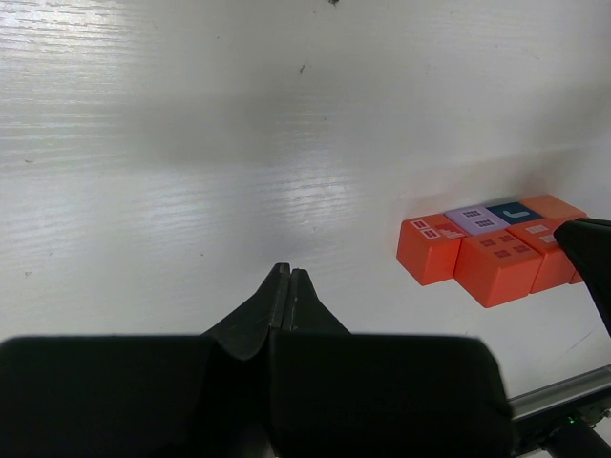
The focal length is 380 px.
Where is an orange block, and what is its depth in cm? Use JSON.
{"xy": [430, 240], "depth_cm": 21.2}
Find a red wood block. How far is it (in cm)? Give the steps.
Location: (557, 271)
Opposite edges: (535, 221), (552, 287)
Size in pixels = √((552 - 535)² + (287 - 221)²) = 68 px
Physical size ≈ 4.0 cm
Depth = focal length × physical size / size in pixels = 380 × 4.0 / 68 = 22.4 cm
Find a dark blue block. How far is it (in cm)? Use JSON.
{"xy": [514, 212], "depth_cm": 24.1}
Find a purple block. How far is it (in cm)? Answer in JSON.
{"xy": [475, 219], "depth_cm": 22.9}
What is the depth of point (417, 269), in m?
0.223
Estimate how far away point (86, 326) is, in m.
0.195
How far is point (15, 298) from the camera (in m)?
0.175
